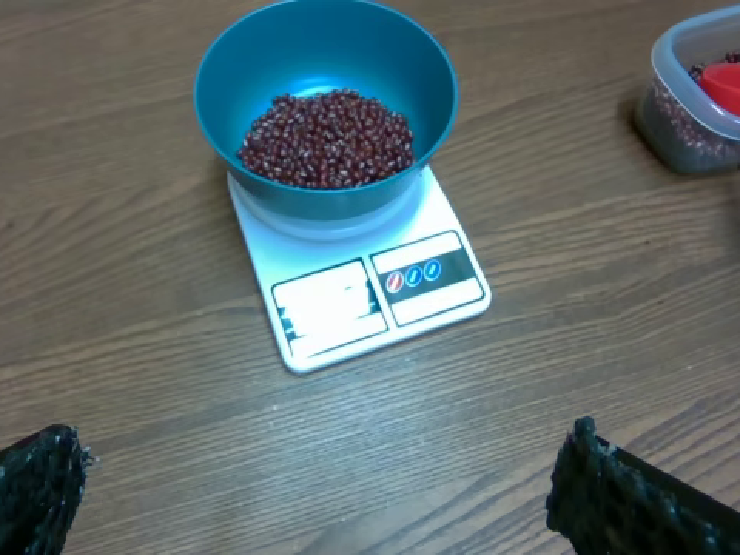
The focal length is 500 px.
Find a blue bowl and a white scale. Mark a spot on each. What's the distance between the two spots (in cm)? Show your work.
Blue bowl: pixel (310, 47), depth ≈ 37.6 cm
White scale: pixel (372, 278), depth ≈ 35.2 cm
Offset in the image plane ≈ 18.0 cm
Depth offset = 37.6 - 35.2 = 2.4 cm
Straight-line distance = sqrt(offset in the image plane^2 + depth offset^2) = sqrt(18.0^2 + 2.4^2) = 18.2 cm
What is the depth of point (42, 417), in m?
0.329
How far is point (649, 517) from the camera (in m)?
0.072
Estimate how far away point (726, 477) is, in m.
0.316
